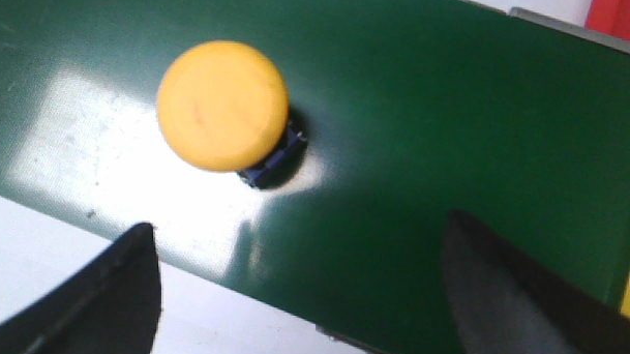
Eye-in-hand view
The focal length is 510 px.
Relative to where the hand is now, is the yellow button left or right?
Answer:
left
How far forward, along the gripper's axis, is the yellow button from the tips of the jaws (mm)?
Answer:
40 mm
